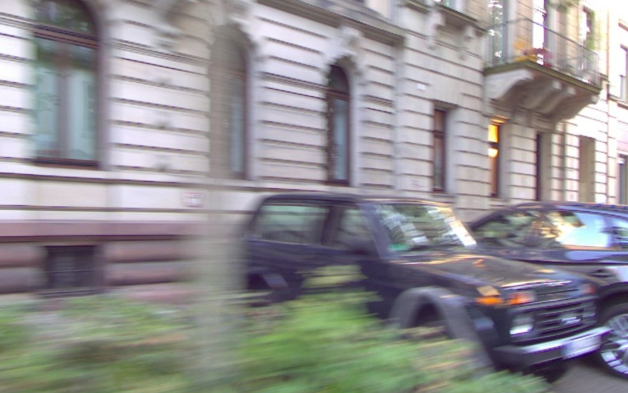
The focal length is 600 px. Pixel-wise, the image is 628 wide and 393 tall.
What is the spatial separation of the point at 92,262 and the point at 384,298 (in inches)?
185

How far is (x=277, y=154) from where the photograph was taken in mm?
9952

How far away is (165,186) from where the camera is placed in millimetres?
8492

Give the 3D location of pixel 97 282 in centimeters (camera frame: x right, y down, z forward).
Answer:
(-293, 111, 796)

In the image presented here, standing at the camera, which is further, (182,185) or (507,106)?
(507,106)

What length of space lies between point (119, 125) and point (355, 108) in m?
5.09

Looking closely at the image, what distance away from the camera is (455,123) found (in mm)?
13704

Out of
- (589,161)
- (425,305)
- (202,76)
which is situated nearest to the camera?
(202,76)

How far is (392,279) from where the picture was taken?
4.92m

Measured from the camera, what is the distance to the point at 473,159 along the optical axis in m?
13.9

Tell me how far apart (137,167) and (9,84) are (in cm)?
188

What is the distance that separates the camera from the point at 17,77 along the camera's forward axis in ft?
23.4

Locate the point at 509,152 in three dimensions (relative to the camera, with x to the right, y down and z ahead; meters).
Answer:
(4.89, -1.06, 15.53)

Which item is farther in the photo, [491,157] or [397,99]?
[491,157]

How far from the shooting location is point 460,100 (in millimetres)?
13542

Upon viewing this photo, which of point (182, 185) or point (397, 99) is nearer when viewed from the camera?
point (182, 185)

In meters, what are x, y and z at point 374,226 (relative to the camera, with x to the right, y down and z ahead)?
(0.51, 0.25, 5.20)

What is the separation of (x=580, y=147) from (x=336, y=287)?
16.0 m

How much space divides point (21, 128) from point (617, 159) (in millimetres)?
18253

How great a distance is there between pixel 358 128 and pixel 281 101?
84.9 inches

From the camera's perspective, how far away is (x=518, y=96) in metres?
15.5

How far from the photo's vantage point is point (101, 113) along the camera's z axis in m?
8.21

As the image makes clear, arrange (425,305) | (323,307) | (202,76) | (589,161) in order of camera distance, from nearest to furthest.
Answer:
(202,76) < (425,305) < (323,307) < (589,161)
